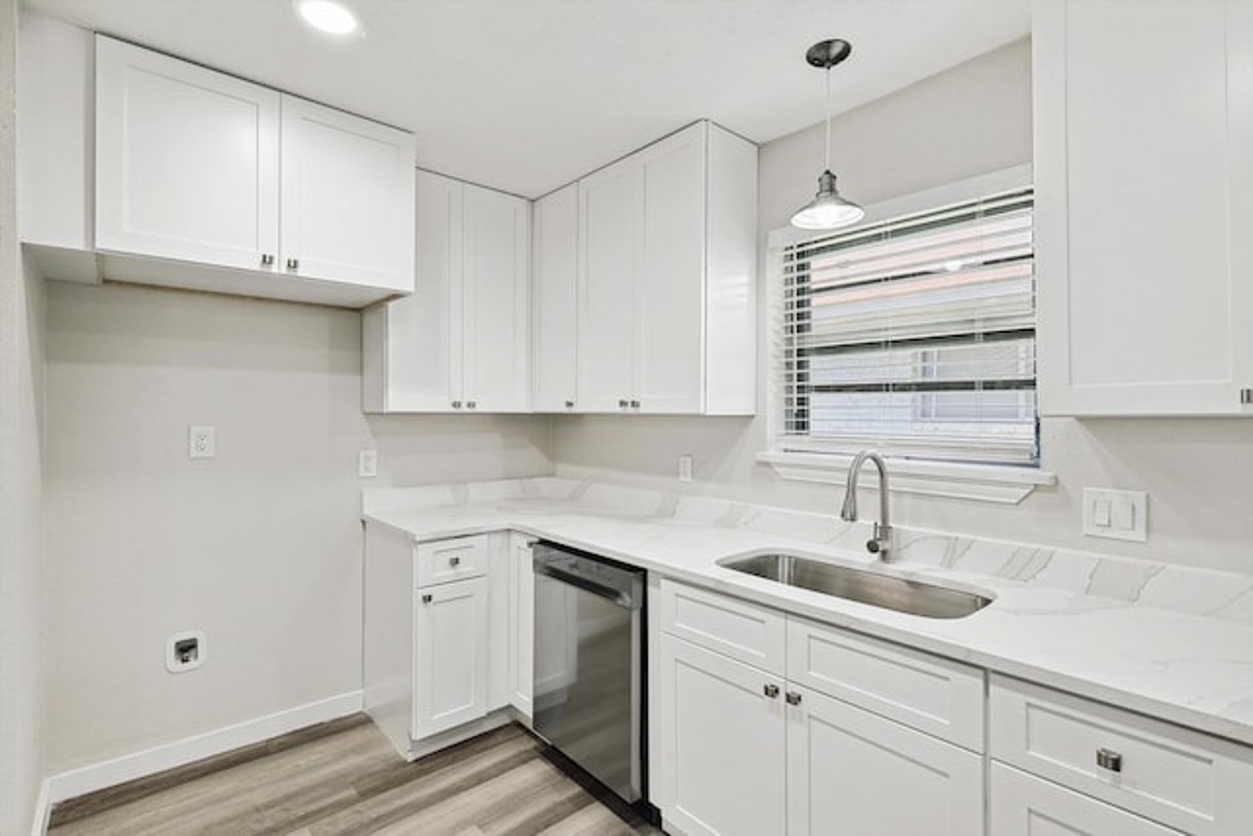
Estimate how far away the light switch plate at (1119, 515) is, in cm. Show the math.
Opposite edges: (1082, 515), (1148, 515)
Physical size ≈ 17.3 cm
Size in the image = 1148 - 1082 = 66 px
Focal length ≈ 600 px
Depth = focal length × physical size / size in the image = 600 × 17.3 / 66 = 157.3 cm
